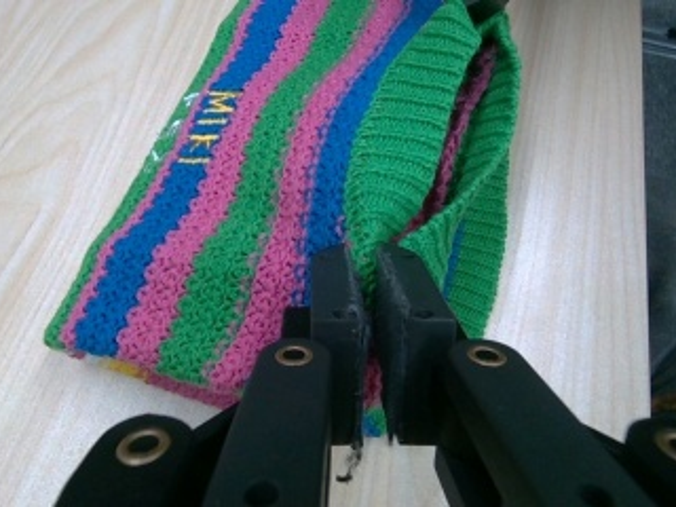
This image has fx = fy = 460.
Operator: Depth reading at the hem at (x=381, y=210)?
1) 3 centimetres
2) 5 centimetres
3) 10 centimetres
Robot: 3
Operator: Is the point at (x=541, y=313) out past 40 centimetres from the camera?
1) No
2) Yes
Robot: 1
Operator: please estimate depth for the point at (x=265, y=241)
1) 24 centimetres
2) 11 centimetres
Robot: 2
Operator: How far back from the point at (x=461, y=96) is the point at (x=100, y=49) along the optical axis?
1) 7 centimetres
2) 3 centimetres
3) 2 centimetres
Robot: 1
